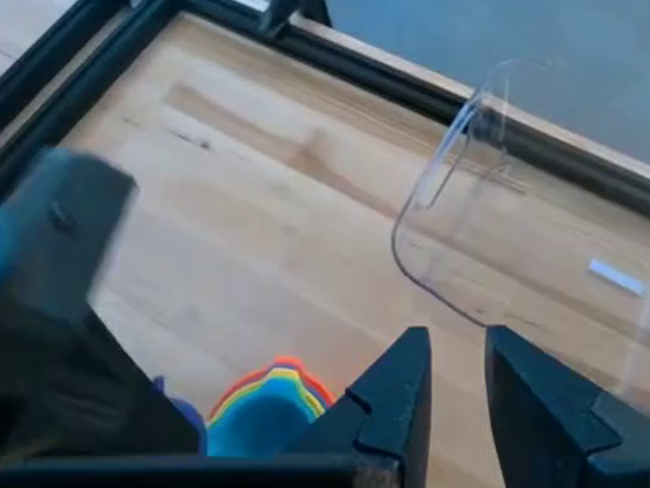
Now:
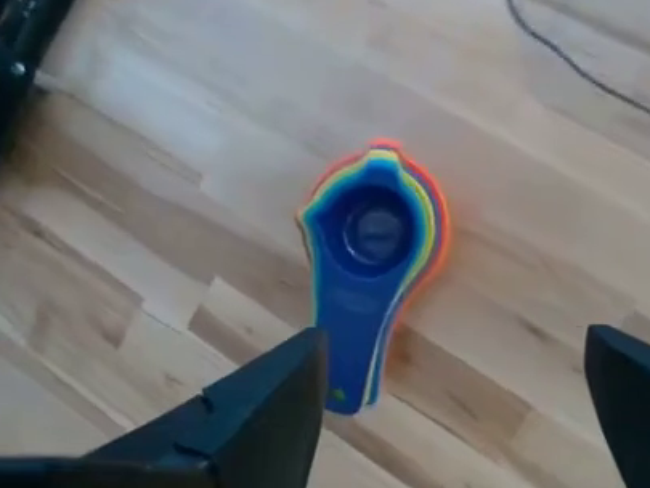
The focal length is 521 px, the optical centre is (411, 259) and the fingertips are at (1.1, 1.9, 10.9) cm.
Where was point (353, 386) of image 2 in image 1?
out of view
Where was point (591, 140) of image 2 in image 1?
[476, 356]
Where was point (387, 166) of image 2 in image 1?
[288, 384]
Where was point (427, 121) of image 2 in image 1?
[328, 334]
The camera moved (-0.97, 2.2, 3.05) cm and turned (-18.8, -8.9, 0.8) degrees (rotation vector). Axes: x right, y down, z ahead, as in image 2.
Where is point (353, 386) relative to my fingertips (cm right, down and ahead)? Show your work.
In image 1: out of view, so can't triangulate
Depth by eye ≈ 28.5 cm
Right of the camera = (x - centre x) * depth / focal length = (353 - 411) * 28.5 / 521 = -3.2 cm
Down from the camera = (y - centre y) * depth / focal length = (386 - 259) * 28.5 / 521 = 6.9 cm
Offset = (right, down, depth) - fingertips = (-3.2, 6.9, 28.5) - (1.1, 1.9, 10.9) = (-4.3, 5.0, 17.6) cm
Between the fingers? no
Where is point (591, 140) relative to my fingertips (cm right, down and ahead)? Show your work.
In image 1: (476, 356)
Lens distortion: small
Corrected for the turn = (476, 356) rotated by (18.8, 8.9, -0.8) degrees = (561, 182)
Disparity in y = 182 - 140 = 42 px
Pixels from centre = 182 - 259 = -77 px
Depth = (focal length * move down - pixels from centre * move ahead) / disparity = (521 * 2.2 - (-77) * 3.05) / 42 = (1146.2 - (-234.85)) / 42 = 1381.05 / 42 = 32.9 cm
Right of the camera = (x - centre x) * depth / focal length = (591 - 411) * 32.9 / 521 = 11.4 cm
Down from the camera = (y - centre y) * depth / focal length = (140 - 259) * 32.9 / 521 = -7.5 cm
Offset = (right, down, depth) - fingertips = (11.4, -7.5, 32.9) - (1.1, 1.9, 10.9) = (10.3, -9.4, 22.0) cm
Between the fingers? no
